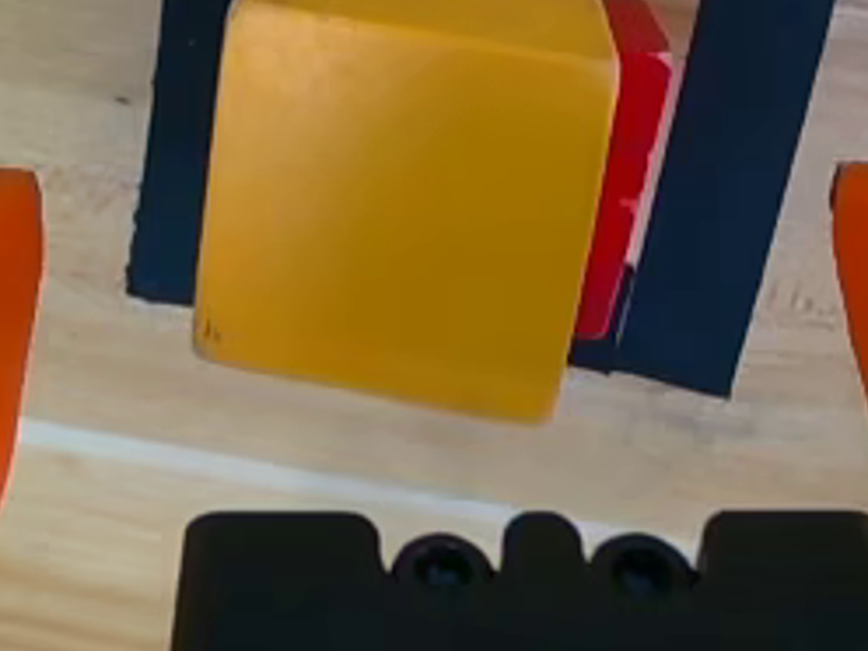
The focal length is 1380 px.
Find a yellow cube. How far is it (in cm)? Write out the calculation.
Pixel: (411, 110)
Opposite edges: (214, 145), (593, 212)
Apparent size = √((593 - 214)² + (212 - 145)²) = 385 px
Real size ≈ 3.8 cm
Distance = focal length · real size / apparent size = 1380 · 3.8 / 385 = 13.6 cm
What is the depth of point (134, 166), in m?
0.224
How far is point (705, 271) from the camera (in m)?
0.221
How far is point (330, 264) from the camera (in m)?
0.138
